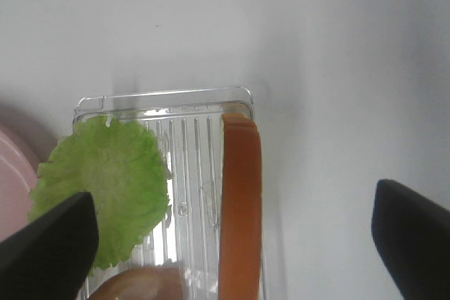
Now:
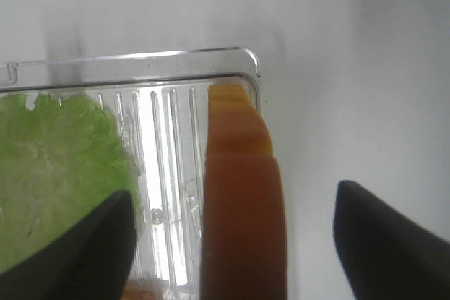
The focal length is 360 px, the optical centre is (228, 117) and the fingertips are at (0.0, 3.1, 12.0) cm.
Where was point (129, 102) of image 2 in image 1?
[166, 126]
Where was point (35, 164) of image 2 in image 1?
[104, 165]
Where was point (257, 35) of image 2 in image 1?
[253, 83]
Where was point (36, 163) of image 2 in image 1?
[105, 164]
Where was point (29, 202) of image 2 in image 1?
[99, 192]
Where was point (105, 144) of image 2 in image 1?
[148, 155]
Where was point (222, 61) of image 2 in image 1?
[229, 95]
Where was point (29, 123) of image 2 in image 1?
[104, 136]
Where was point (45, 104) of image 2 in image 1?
[114, 125]
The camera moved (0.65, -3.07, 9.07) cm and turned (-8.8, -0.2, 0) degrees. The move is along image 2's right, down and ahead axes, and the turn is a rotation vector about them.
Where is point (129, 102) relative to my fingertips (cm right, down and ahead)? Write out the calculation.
Same point in image 1: (166, 126)
Lens distortion: small
Corrected for the turn = (166, 126) rotated by (8.8, 0.2, 0) degrees = (167, 70)
Shift in x = 167 - 129 = 38 px
Pixels from centre = 167 - 228 = -61 px
Depth = (focal length · move right - pixels from centre · move ahead) / shift = (360 · 0.65 - (-61) · 9.07) / 38 = (234 - (-553.27)) / 38 = 787.27 / 38 = 20.7 cm
Right of the camera = (x - centre x) · depth / focal length = (129 - 228) · 20.7 / 360 = -5.7 cm
Down from the camera = (y - centre y) · depth / focal length = (102 - 117) · 20.7 / 360 = -0.9 cm
From the fingertips = (right, down, depth) - fingertips = (-5.7, -0.9, 20.7) - (0.0, 3.1, 12.0) = (-5.7, -4.0, 8.7) cm
Would the fingertips close on that exact spot? no
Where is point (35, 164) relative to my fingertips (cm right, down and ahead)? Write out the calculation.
Same point in image 1: (104, 165)
Lens distortion: small
Corrected for the turn = (104, 165) rotated by (8.8, 0.2, 0) degrees = (106, 109)
Shift in x = 106 - 35 = 71 px
Pixels from centre = 106 - 228 = -122 px
Depth = (focal length · move right - pixels from centre · move ahead) / shift = (360 · 0.65 - (-122) · 9.07) / 71 = (234 - (-1106.54)) / 71 = 1340.54 / 71 = 18.9 cm
Right of the camera = (x - centre x) · depth / focal length = (35 - 228) · 18.9 / 360 = -10.1 cm
Down from the camera = (y - centre y) · depth / focal length = (164 - 117) · 18.9 / 360 = 2.5 cm
From the fingertips = (right, down, depth) - fingertips = (-10.1, 2.5, 18.9) - (0.0, 3.1, 12.0) = (-10.1, -0.6, 6.9) cm
Would the fingertips close on that exact spot? no
